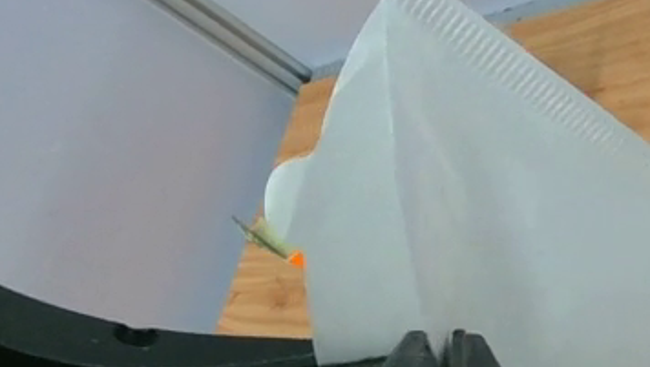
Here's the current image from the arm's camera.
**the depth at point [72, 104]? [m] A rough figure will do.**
Approx. 0.87m.

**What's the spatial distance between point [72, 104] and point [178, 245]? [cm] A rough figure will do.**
Approx. 19cm.

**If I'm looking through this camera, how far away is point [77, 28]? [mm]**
Approx. 883mm.

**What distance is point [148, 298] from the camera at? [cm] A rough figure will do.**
Approx. 89cm.

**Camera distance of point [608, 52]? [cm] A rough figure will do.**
Approx. 61cm.

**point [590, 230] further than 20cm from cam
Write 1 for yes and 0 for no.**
0

